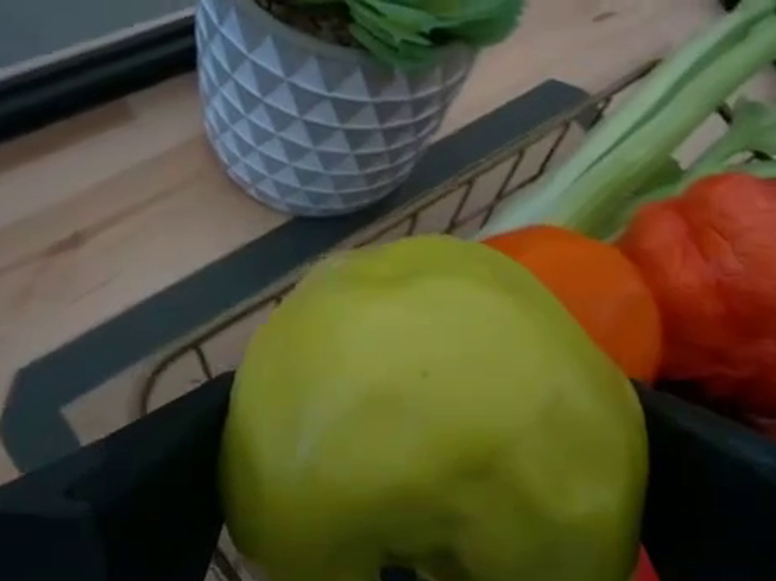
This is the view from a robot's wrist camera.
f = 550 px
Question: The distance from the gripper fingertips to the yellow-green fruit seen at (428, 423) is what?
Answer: 3.9 cm

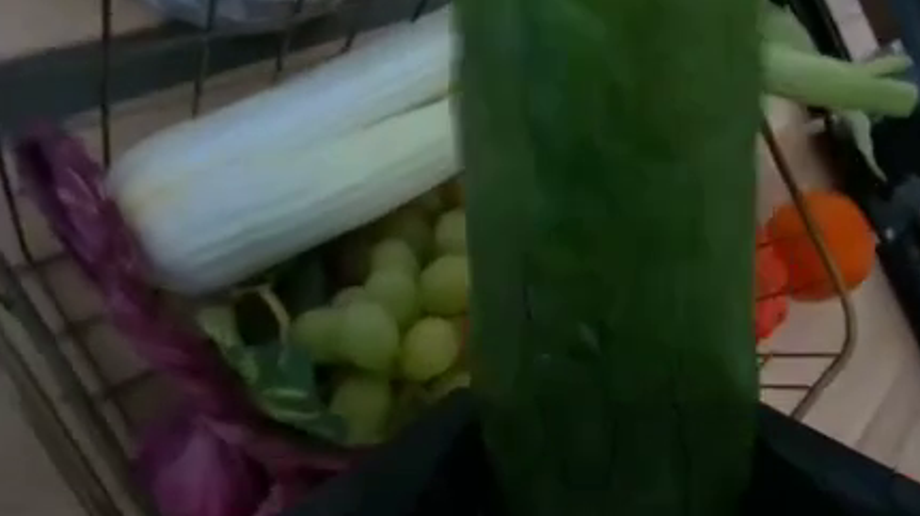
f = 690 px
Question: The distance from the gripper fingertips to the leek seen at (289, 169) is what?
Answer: 14.3 cm

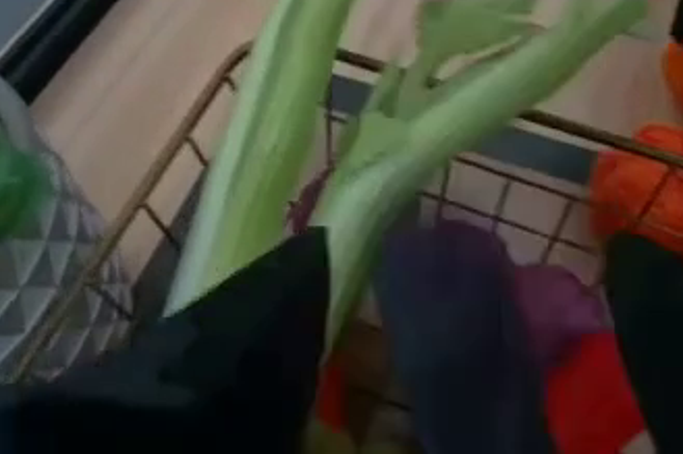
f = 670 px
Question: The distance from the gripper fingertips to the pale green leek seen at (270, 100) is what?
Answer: 12.4 cm

